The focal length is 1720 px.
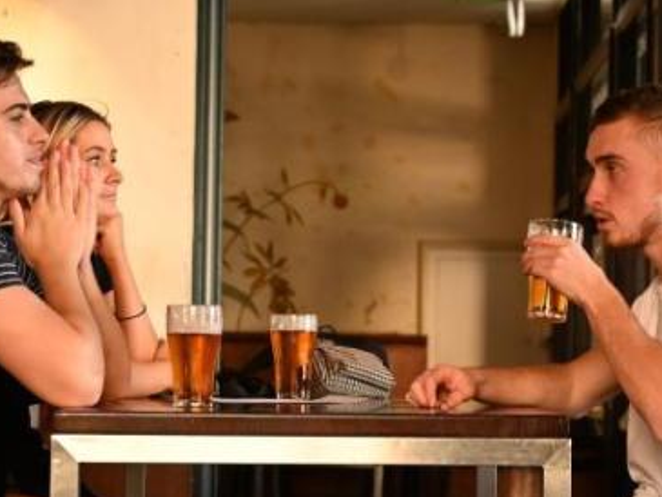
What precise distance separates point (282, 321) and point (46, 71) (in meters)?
3.65

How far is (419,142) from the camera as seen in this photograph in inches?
397

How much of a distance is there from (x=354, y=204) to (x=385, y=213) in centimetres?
19

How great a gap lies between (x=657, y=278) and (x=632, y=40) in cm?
421

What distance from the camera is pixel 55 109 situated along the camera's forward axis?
146 inches

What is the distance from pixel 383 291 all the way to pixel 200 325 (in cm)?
749

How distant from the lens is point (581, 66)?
8.70 meters

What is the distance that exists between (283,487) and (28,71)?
10.3ft

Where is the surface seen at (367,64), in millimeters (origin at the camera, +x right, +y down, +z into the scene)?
(213, -1075, 10124)

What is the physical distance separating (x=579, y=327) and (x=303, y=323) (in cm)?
605

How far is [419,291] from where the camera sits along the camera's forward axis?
10039mm

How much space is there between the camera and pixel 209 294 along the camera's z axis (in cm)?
627

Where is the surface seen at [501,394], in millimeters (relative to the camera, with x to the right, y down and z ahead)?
(292, 250, 2938)

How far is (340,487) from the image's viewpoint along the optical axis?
8512 millimetres

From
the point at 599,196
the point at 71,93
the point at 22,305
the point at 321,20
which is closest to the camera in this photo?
the point at 22,305

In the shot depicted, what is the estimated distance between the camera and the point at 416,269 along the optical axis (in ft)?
33.1

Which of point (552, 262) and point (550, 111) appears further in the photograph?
point (550, 111)

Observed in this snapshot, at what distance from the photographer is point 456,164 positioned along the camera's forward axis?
10.1 metres

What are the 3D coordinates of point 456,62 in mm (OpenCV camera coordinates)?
(733, -1087, 10125)

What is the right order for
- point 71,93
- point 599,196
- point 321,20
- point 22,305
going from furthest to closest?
point 321,20 → point 71,93 → point 599,196 → point 22,305

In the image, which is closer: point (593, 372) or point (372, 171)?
point (593, 372)

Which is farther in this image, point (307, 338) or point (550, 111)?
point (550, 111)

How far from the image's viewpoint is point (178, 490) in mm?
6101
